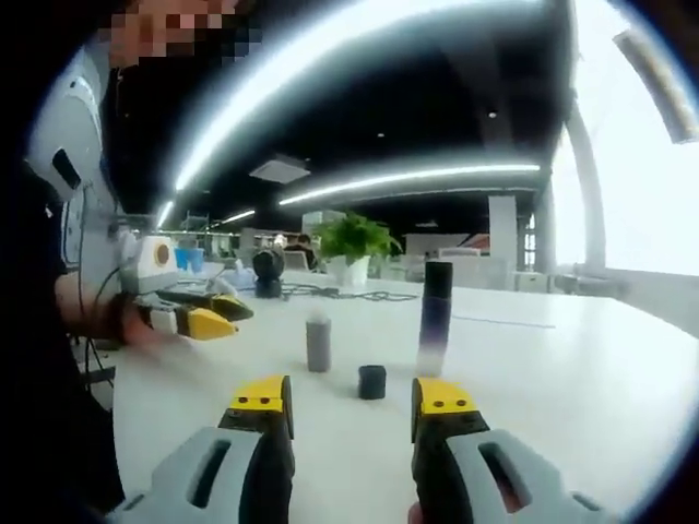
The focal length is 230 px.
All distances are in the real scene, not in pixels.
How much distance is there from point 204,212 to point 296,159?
3089mm

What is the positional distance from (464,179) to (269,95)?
3649 millimetres

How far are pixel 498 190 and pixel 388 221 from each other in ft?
8.578

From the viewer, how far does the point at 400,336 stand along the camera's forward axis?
35.6 cm

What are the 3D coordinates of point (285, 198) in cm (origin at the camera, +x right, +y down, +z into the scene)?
(-169.2, -161.7, 488.5)

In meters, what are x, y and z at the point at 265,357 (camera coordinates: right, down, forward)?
(-0.114, 0.107, 0.250)

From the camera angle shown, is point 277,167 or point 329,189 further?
point 329,189

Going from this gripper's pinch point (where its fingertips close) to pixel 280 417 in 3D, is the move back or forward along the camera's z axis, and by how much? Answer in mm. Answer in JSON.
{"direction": "back", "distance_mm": 65}

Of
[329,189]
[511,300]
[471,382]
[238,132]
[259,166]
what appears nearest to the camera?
[471,382]

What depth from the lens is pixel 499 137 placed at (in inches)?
95.42

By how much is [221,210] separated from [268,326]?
587.1 centimetres

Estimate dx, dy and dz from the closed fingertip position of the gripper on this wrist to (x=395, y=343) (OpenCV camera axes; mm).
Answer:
(41, 54, 199)

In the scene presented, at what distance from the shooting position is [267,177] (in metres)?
3.859

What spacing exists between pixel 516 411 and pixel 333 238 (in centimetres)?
86.6

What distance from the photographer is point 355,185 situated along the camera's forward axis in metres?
4.282

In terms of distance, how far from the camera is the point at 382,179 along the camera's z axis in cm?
399.9

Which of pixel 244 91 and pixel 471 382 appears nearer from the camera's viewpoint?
pixel 471 382

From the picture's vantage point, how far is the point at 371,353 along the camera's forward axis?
0.955 ft

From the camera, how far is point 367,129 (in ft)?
9.028

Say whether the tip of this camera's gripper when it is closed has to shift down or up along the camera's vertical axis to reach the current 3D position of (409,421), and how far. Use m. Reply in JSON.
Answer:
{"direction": "down", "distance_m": 0.061}

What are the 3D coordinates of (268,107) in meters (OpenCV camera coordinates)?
(-1.129, -1.985, 2.157)

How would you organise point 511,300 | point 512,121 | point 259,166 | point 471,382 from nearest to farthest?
point 471,382 < point 511,300 < point 512,121 < point 259,166

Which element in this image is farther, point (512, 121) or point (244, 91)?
point (512, 121)

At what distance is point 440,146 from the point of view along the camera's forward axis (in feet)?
9.823

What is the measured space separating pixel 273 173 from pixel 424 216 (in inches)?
130.23

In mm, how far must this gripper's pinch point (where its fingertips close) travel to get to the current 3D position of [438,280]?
118

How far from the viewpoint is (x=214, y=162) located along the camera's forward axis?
3.225 meters
